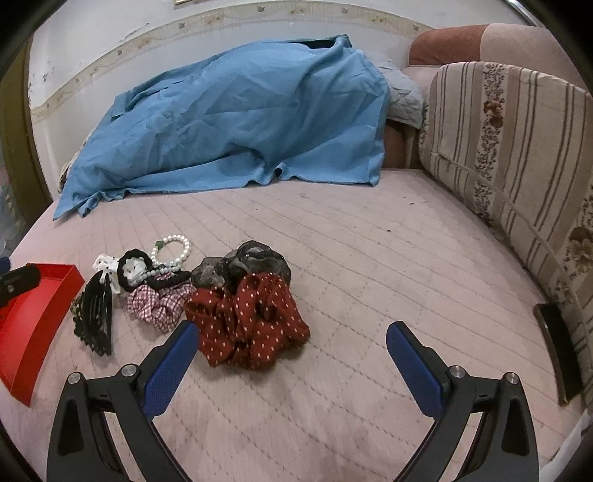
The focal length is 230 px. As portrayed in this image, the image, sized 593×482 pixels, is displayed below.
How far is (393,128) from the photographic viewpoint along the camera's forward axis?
0.498 m

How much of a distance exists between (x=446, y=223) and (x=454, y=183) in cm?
15.9

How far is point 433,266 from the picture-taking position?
253 mm

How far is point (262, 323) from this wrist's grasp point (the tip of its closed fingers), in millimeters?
44

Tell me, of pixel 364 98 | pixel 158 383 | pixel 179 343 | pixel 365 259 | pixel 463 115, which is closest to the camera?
pixel 158 383

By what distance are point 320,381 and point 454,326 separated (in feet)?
0.488

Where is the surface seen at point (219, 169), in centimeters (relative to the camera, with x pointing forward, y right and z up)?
(47.1, -16.5, 19.3)

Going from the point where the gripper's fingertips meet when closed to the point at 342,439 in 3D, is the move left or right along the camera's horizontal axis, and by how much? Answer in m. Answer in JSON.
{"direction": "right", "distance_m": 0.035}

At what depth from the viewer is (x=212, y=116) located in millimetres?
410

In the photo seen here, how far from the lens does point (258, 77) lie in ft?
1.243

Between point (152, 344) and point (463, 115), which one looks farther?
point (463, 115)

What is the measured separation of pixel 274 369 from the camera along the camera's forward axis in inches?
6.79

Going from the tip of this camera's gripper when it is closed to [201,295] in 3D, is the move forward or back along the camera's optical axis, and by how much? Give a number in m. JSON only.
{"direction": "forward", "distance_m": 0.031}

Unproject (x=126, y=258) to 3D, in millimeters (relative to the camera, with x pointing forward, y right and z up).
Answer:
(206, -185, -4)

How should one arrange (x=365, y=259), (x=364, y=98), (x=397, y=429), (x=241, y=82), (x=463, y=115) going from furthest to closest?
(x=364, y=98) > (x=241, y=82) > (x=463, y=115) > (x=365, y=259) > (x=397, y=429)

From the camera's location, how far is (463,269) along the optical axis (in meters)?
0.243

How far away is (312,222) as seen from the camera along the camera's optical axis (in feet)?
1.098

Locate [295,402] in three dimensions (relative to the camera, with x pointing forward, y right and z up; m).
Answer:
(0.149, 0.002, -0.113)

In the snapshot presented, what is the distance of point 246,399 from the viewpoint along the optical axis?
5.98 inches

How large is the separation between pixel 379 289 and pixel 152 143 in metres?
0.564

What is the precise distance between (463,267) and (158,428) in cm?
38.3

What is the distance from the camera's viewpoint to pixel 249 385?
161mm

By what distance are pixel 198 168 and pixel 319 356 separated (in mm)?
473

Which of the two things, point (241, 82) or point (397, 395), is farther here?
point (241, 82)

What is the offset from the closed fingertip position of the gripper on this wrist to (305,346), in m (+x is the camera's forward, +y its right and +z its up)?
(0.059, 0.010, -0.043)

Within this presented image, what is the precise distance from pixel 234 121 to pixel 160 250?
0.312 m

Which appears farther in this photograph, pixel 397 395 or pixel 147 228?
pixel 147 228
